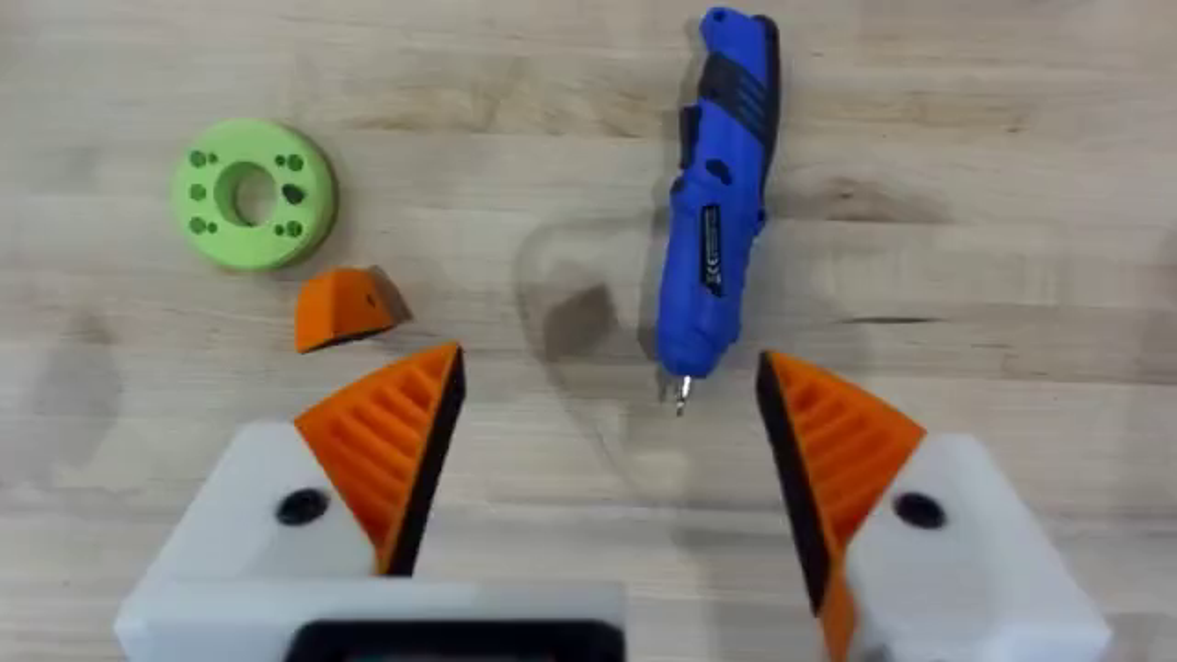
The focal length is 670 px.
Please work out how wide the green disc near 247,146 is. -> approximately 9.3 centimeters
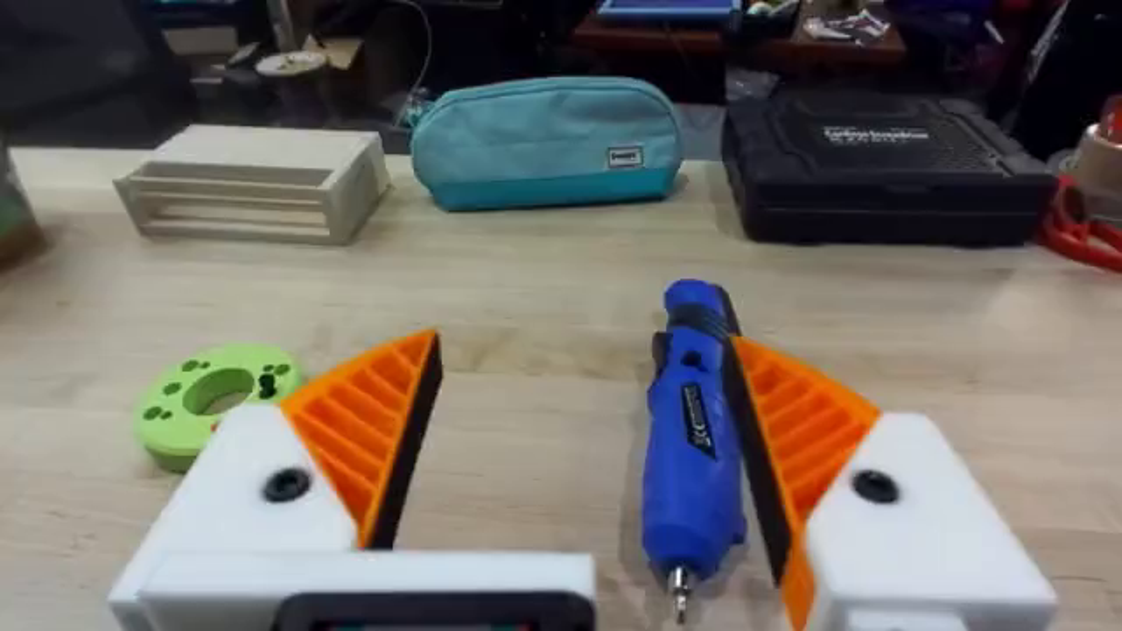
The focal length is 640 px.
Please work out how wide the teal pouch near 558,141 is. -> approximately 10.5 centimeters
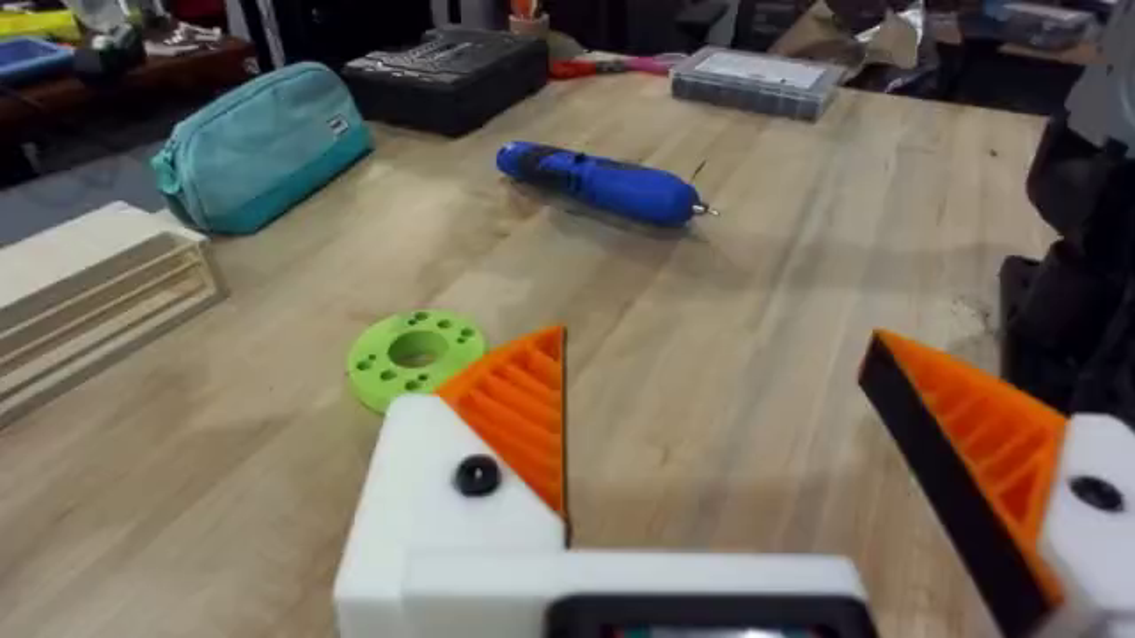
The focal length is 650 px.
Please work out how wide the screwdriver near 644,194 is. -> approximately 4.3 centimeters
